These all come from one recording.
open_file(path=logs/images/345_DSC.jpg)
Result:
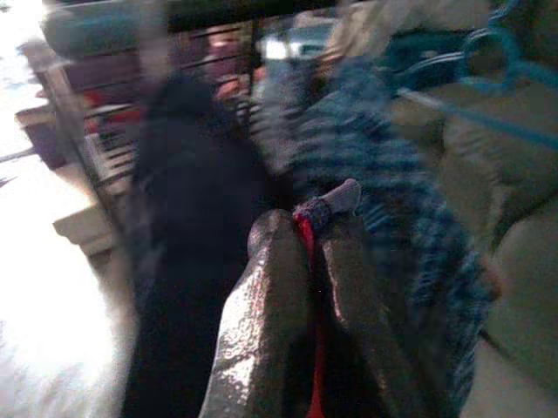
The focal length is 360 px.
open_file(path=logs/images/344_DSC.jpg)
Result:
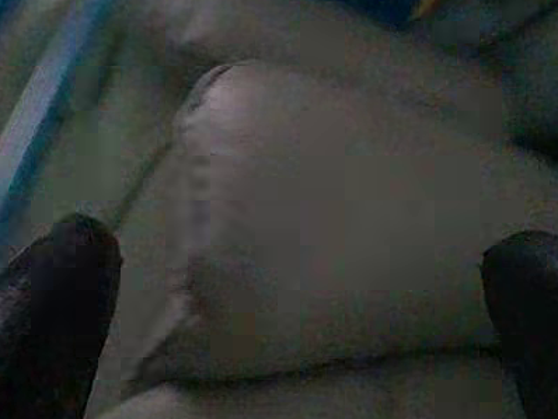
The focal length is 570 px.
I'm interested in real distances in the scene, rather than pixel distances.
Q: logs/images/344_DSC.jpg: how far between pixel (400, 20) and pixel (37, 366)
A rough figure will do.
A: 32 inches
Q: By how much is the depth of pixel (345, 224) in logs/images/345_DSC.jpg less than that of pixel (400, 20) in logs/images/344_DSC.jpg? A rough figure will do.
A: 29 inches
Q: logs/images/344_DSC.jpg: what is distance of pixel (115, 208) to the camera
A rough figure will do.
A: 23 inches
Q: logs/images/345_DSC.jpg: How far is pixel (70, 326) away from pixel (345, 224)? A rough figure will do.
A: 46 inches
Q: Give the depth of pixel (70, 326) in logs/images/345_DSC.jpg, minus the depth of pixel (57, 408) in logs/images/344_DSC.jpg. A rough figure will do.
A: 37 inches
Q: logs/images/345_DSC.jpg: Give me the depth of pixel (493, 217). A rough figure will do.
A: 26 inches
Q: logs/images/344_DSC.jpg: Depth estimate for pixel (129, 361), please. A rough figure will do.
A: 18 inches
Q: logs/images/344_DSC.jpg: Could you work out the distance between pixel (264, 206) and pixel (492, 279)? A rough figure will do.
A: 11 inches
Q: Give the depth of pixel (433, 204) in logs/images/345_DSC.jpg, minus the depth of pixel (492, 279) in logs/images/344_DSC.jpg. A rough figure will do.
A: 4 inches
